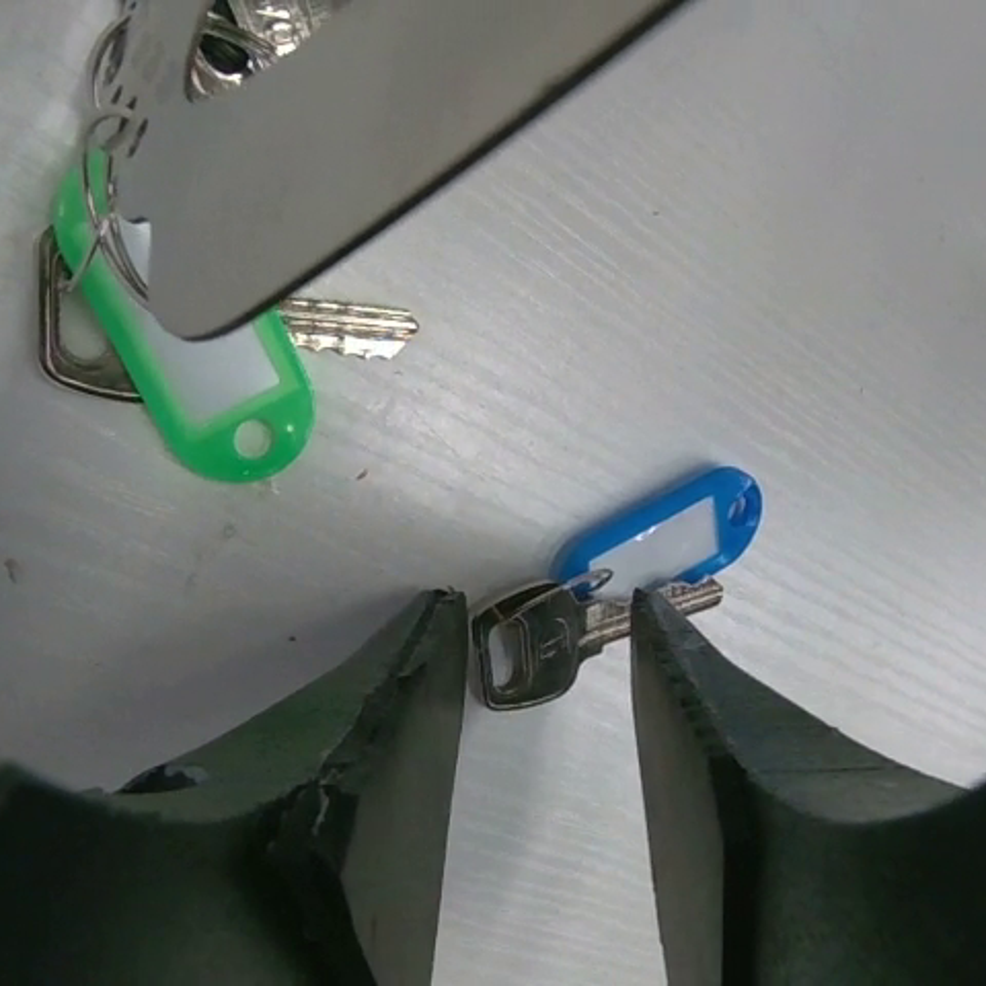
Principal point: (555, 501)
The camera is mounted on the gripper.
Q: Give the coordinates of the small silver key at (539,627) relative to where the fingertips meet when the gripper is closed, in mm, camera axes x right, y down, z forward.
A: (-1, 4, 5)
